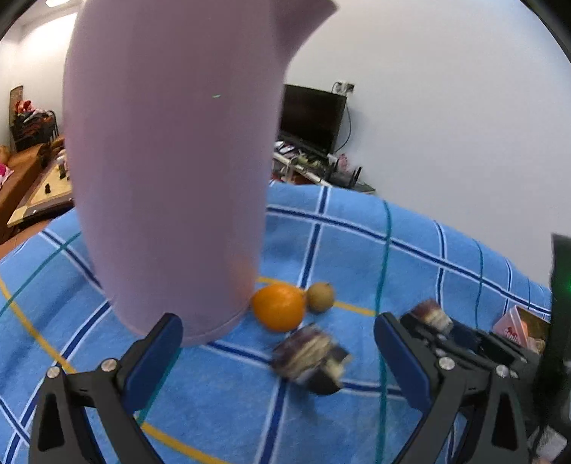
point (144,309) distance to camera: 11.4 centimeters
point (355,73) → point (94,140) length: 177.9 centimeters
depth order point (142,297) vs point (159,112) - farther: point (142,297)
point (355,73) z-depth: 132.7 centimeters
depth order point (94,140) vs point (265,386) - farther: point (265,386)
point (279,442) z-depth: 9.3 centimeters
